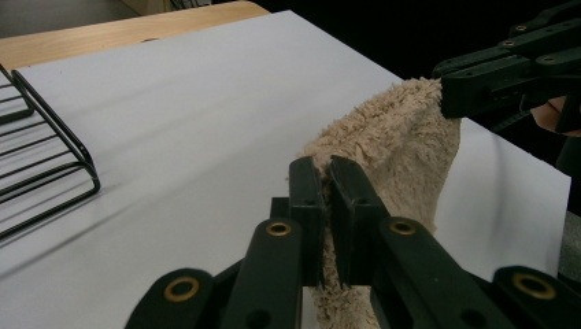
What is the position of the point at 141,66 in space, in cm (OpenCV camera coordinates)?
(-17.0, -11.2, 33.7)

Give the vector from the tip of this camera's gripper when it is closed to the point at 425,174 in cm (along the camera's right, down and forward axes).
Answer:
(6.3, -0.2, 4.7)

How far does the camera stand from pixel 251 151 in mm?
291

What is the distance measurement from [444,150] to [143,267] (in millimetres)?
202

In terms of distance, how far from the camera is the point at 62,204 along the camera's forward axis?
211 millimetres

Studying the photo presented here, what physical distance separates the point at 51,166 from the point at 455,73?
0.939 ft

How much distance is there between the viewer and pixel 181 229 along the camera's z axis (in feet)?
0.73

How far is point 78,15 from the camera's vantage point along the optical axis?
1.44m

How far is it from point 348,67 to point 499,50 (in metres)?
0.30

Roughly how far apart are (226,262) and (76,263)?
0.10 meters

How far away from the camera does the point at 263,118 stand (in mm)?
328

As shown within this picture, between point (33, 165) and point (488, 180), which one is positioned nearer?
point (33, 165)

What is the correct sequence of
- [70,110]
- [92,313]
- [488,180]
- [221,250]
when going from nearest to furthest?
[92,313] < [221,250] < [70,110] < [488,180]

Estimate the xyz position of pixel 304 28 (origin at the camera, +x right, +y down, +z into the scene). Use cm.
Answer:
(2.4, -23.4, 50.8)

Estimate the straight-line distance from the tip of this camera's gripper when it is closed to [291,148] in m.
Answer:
0.20

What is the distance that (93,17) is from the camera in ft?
4.78

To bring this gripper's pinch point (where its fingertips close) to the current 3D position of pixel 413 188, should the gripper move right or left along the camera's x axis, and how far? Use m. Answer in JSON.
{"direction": "right", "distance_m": 0.056}

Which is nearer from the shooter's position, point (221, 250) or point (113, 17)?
point (221, 250)

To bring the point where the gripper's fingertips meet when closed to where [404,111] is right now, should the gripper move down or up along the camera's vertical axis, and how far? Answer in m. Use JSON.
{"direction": "up", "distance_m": 0.034}

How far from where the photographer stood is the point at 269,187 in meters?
0.27

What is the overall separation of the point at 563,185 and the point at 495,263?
201 mm

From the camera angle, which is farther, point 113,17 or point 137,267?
point 113,17

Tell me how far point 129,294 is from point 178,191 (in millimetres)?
83

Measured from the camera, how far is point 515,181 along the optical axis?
1.170 feet

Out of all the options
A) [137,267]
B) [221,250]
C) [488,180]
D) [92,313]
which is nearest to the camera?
[92,313]

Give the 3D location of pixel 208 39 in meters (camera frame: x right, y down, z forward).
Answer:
(-0.114, -0.175, 0.412)

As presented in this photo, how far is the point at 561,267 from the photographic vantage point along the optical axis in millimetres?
288
